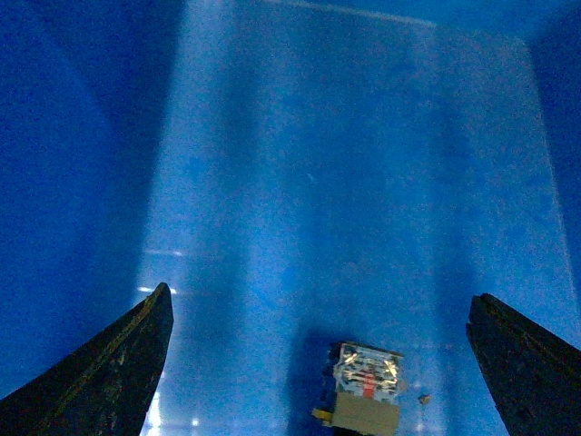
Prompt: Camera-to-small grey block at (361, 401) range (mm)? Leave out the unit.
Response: 167

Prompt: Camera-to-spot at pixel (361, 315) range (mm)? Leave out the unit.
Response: 221

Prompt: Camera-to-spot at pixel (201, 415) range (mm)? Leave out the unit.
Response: 189

